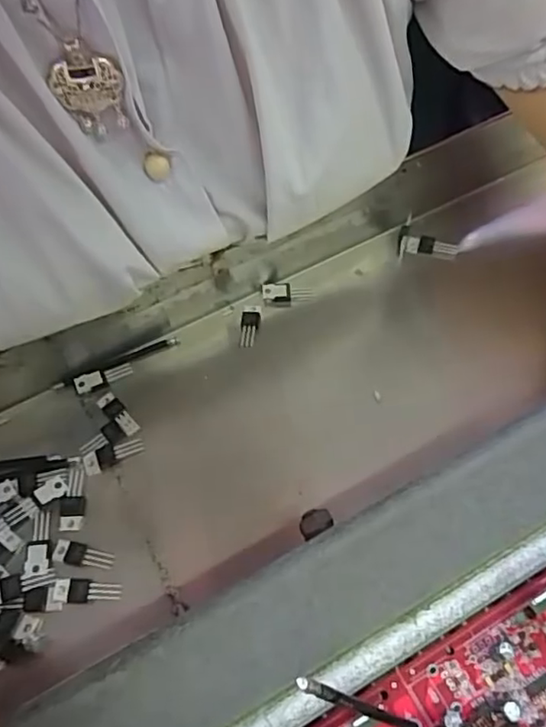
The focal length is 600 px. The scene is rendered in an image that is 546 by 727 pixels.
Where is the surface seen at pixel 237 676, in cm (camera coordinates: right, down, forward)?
(-1.1, 9.8, 18.6)

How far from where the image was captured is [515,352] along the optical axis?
0.421 m

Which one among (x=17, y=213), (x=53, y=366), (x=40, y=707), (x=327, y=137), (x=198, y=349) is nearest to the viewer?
(x=40, y=707)

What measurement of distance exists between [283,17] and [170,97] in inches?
1.95

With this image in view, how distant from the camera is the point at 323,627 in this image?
7.58 inches

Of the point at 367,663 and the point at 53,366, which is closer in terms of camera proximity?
the point at 367,663

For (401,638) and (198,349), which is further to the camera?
(198,349)

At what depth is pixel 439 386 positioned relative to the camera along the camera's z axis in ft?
1.487

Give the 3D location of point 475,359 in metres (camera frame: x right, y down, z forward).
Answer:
(0.149, -0.003, 0.440)

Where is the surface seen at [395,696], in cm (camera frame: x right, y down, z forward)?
(4.0, 10.9, 19.1)

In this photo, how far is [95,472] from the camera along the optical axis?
0.292 metres

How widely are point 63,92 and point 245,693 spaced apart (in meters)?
0.203

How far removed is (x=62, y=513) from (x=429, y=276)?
0.310 meters

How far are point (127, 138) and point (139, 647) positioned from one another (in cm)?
18.0

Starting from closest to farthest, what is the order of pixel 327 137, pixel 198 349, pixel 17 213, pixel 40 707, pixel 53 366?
pixel 40 707 → pixel 17 213 → pixel 327 137 → pixel 53 366 → pixel 198 349

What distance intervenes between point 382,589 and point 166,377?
0.625 ft

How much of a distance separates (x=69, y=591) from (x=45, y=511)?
0.040m

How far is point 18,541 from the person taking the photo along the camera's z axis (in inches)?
10.77

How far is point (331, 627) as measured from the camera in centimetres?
19.2

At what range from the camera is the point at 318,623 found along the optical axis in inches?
7.61

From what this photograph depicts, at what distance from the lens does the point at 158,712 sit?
7.20 inches

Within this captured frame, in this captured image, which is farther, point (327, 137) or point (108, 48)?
point (327, 137)

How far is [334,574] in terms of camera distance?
0.201 metres
